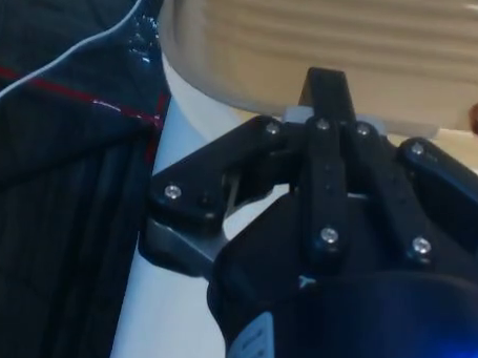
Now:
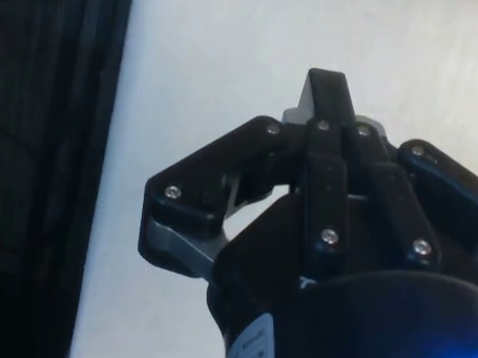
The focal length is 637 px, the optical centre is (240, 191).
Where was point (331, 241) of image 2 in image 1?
moved
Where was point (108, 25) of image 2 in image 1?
[119, 181]
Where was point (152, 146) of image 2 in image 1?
[157, 323]
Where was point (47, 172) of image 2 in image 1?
[56, 317]
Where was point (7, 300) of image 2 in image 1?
out of view
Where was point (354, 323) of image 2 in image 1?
on the gripper
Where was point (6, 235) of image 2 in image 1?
out of view
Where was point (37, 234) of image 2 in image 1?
out of view
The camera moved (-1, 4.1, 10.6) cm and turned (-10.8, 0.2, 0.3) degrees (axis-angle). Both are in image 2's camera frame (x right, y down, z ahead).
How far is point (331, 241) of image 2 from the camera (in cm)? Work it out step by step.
In image 1: it moved, so can't triangulate
Estimated depth ≈ 14.2 cm
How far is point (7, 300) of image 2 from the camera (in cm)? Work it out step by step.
In image 1: out of view, so can't triangulate
Estimated depth ≈ 149.2 cm
